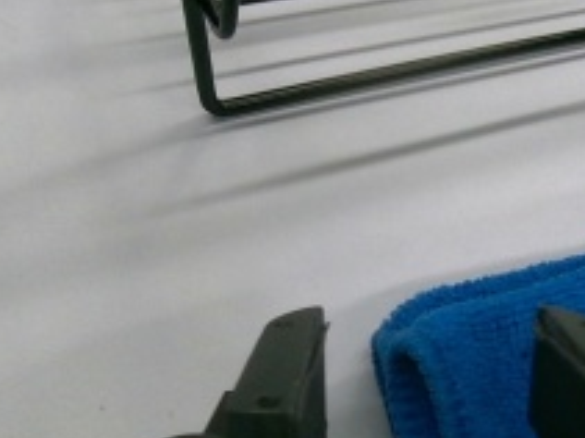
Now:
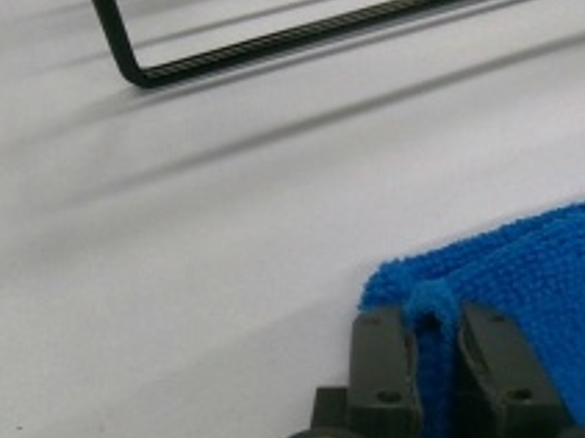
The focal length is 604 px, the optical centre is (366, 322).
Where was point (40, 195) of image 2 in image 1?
[125, 205]
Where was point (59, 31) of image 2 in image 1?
[145, 59]
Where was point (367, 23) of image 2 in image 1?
[417, 73]
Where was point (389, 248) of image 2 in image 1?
[425, 276]
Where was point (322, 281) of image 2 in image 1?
[368, 301]
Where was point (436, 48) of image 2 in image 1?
[477, 100]
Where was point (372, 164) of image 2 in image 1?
[416, 201]
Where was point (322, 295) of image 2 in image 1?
[367, 313]
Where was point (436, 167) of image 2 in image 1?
[471, 208]
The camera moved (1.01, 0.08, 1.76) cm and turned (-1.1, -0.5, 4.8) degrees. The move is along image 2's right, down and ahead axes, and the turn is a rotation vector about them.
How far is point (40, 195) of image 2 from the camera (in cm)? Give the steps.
Match in image 1: (125, 205)
Lens distortion: small
Corrected for the turn = (125, 205) rotated by (1.1, 0.5, -4.8) degrees = (121, 214)
Shift in x = 121 − 40 = 81 px
Pixels from centre = 121 − 366 = -245 px
Depth = (focal length × move right − pixels from centre × move ahead) ÷ shift = (604 × 1.01 − (-245) × 1.76) ÷ 81 = (610.04 − (-431.2)) ÷ 81 = 1041.24 ÷ 81 = 12.9 cm
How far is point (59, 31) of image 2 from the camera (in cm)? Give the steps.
Match in image 1: (145, 59)
Lens distortion: small
Corrected for the turn = (145, 59) rotated by (1.1, 0.5, -4.8) degrees = (127, 65)
Shift in x = 127 − 59 = 68 px
Pixels from centre = 127 − 366 = -239 px
Depth = (focal length × move right − pixels from centre × move ahead) ÷ shift = (604 × 1.01 − (-239) × 1.76) ÷ 68 = (610.04 − (-420.64)) ÷ 68 = 1030.68 ÷ 68 = 15.2 cm
